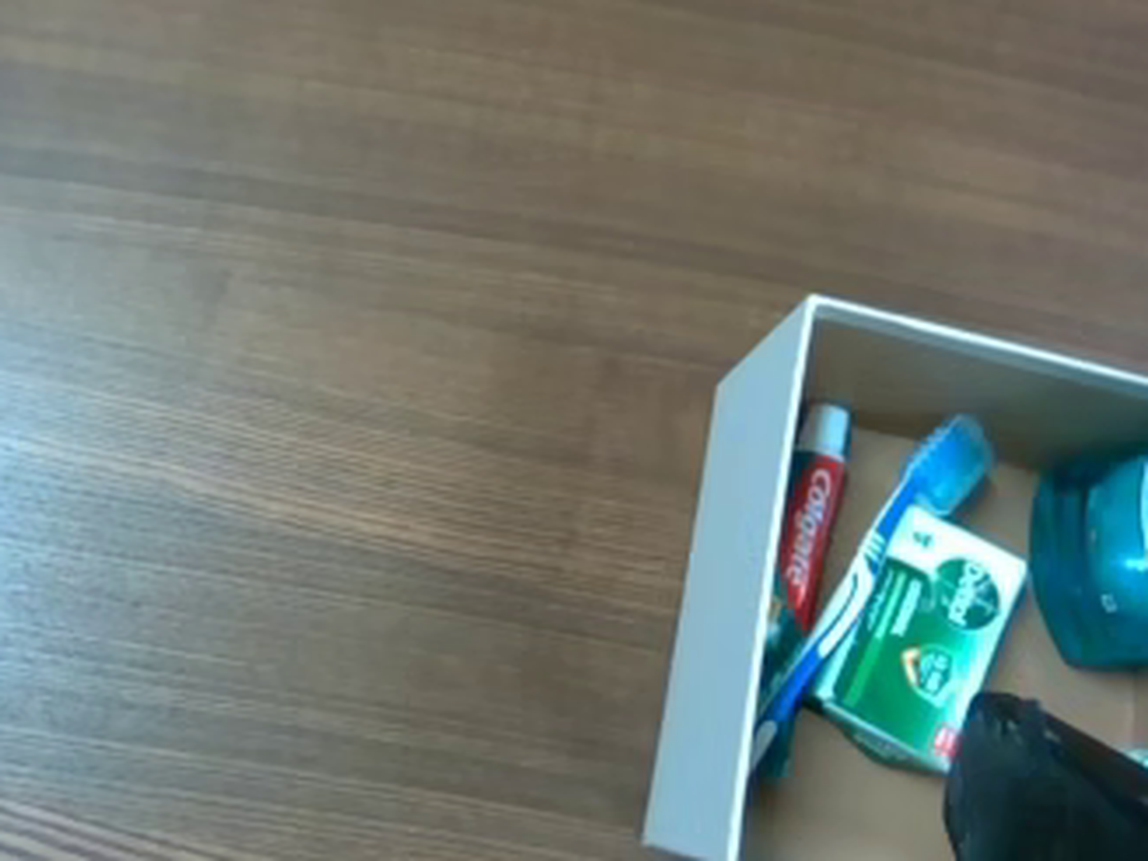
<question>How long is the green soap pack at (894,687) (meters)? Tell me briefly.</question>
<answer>At full length, the green soap pack at (894,687) measures close to 0.091 meters.</answer>
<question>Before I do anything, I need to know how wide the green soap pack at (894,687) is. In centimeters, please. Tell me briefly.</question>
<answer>The green soap pack at (894,687) is roughly 4.6 centimeters across.</answer>
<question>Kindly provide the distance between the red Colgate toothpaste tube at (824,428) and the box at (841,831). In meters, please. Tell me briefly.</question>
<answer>From the red Colgate toothpaste tube at (824,428) to the box at (841,831) it is 0.153 meters.</answer>
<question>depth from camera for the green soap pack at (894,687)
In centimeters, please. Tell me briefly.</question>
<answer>The green soap pack at (894,687) is at a depth of 41.4 centimeters.</answer>
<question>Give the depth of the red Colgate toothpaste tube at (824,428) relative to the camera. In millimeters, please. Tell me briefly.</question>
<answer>From the lens, the red Colgate toothpaste tube at (824,428) is about 458 millimeters away.</answer>
